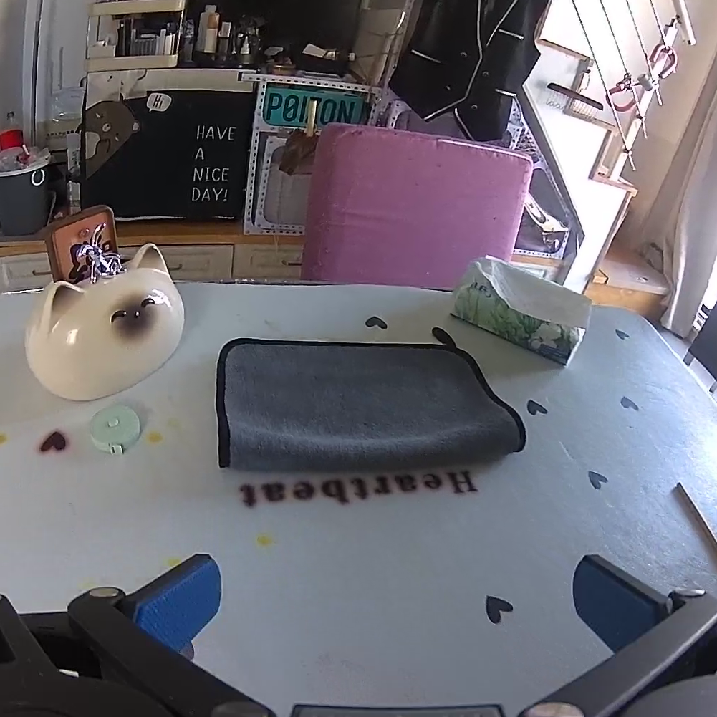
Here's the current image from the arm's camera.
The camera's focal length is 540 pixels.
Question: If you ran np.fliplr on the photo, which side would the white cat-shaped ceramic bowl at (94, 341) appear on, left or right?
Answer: right

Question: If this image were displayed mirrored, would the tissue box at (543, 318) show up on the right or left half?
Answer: left

